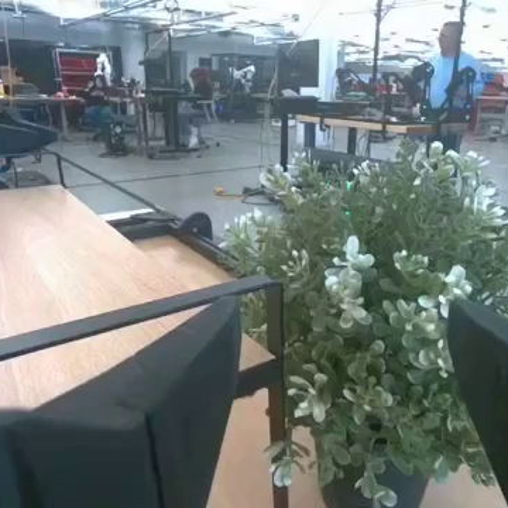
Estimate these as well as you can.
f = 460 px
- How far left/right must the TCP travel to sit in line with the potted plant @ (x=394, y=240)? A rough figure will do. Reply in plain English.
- The left/right gap between the gripper fingers and the potted plant @ (x=394, y=240) measures 3 centimetres right.
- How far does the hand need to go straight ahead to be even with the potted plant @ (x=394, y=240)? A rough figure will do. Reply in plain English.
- The approach-axis offset between the TCP and the potted plant @ (x=394, y=240) is 10 centimetres.
